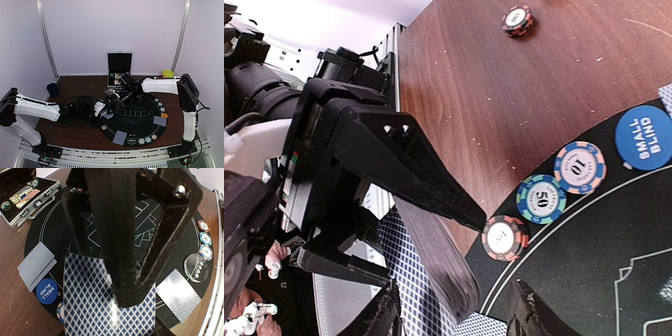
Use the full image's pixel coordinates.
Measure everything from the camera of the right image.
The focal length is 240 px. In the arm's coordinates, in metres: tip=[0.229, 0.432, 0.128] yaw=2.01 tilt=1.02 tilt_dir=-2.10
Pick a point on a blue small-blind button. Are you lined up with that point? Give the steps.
Blue small-blind button: at (644, 137)
Where the gripper would land if it went straight down: (455, 293)
Error right in the image ≈ 0.093 m
Error up in the image ≈ 0.082 m
Image right, in the arm's axes = (cos(yaw), sin(yaw)) = (cos(2.01), sin(2.01)) = (-0.425, 0.905)
Image up, in the arm's axes = (-sin(yaw), cos(yaw)) = (-0.905, -0.425)
Move = error right × image right + error up × image up = 0.093 × (-0.425, 0.905) + 0.082 × (-0.905, -0.425) = (-0.114, 0.049) m
Target = tip + move = (0.229, 0.432) + (-0.114, 0.049) = (0.115, 0.481) m
Distance to move = √((-0.114)² + 0.049²) = 0.124 m
Lined up (within 0.02 m)? 0.124 ≥ 0.02, so no
